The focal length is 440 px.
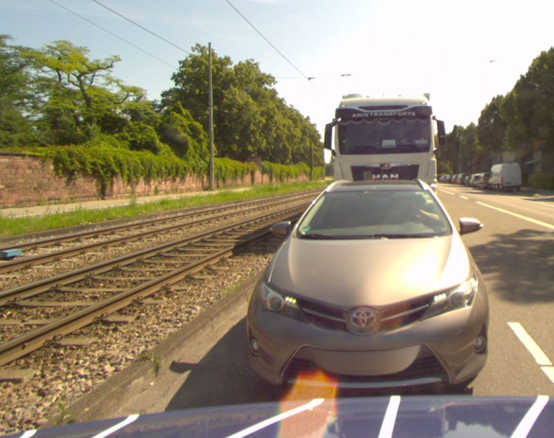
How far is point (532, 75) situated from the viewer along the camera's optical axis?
116 ft

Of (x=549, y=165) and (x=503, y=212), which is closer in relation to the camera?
(x=503, y=212)

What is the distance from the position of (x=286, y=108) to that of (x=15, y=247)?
66923 mm

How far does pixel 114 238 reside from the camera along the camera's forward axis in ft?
43.9

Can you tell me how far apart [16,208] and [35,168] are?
1742 millimetres

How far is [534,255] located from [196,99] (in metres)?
54.4

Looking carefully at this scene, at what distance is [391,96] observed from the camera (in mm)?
11209

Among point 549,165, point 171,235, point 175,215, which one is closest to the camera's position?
point 171,235

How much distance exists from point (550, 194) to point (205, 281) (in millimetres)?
30516

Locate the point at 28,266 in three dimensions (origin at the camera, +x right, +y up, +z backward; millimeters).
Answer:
(-3990, -753, -8992)

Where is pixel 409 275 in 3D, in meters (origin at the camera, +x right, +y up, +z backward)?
(1.01, -0.43, -3.19)

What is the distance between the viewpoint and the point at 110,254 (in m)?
10.8

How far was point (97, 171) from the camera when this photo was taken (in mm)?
23730

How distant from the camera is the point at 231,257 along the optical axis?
359 inches

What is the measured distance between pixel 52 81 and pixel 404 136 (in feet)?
136

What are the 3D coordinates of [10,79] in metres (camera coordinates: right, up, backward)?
(-33.15, 18.66, -67.59)

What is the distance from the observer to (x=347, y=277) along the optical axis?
3222mm

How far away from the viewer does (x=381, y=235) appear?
5601 mm

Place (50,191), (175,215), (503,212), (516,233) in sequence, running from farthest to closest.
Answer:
(50,191) > (175,215) > (503,212) > (516,233)

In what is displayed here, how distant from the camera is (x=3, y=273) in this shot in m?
9.50

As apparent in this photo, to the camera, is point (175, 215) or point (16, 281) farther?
point (175, 215)

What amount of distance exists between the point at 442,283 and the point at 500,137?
60472 mm

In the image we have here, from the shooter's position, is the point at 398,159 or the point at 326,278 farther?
the point at 398,159
